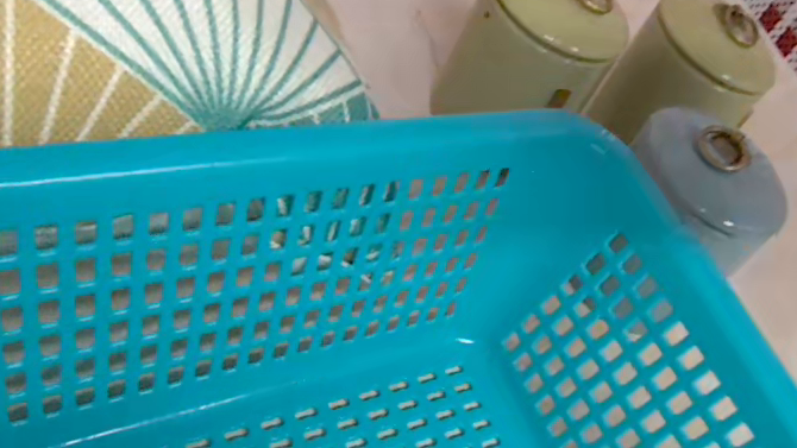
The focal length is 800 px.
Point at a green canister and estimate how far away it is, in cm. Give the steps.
Location: (541, 39)
Opposite edges: (468, 21), (599, 84)
Apparent size = √((599 - 468)² + (84 - 21)²) = 145 px
Physical size ≈ 7.4 cm
Distance = focal length × physical size / apparent size = 800 × 7.4 / 145 = 40.8 cm
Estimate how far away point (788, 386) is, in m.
0.293
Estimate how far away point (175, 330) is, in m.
0.279
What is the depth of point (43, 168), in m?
0.215
